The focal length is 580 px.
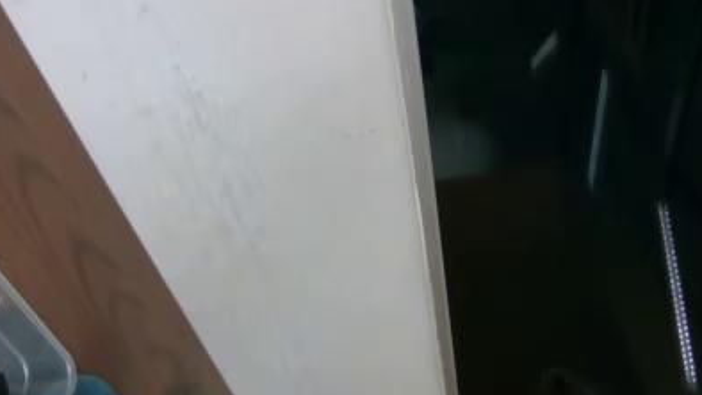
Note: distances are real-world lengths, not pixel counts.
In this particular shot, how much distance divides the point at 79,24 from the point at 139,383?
1.404 feet

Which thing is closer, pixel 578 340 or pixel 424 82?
pixel 424 82

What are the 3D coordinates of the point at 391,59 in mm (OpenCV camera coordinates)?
(38, -139, 592)

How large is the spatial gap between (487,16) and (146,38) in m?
0.334

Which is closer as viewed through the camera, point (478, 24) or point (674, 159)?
point (478, 24)

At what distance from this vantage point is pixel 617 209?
0.764 m

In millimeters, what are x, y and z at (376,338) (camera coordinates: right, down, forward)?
(36, 217, 905)

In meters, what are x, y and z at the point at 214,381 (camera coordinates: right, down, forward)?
(-0.225, 0.303, 0.930)

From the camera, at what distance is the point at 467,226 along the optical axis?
76.9cm

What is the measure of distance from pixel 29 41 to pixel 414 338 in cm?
67.3

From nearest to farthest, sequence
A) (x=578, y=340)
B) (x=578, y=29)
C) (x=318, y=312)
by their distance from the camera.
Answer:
1. (x=578, y=29)
2. (x=318, y=312)
3. (x=578, y=340)

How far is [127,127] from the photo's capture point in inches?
24.44

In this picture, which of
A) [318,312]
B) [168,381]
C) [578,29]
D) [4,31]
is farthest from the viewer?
[318,312]

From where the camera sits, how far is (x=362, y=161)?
674 mm

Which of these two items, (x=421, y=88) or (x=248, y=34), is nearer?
(x=248, y=34)

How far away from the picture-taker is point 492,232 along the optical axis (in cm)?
77.8

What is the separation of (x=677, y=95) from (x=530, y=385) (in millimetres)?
556

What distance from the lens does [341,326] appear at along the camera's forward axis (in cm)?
88.0

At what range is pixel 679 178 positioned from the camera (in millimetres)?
738

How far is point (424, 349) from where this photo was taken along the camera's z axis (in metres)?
0.933

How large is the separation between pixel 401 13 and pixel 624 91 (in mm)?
261

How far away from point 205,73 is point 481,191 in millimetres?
360

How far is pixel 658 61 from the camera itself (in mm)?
630
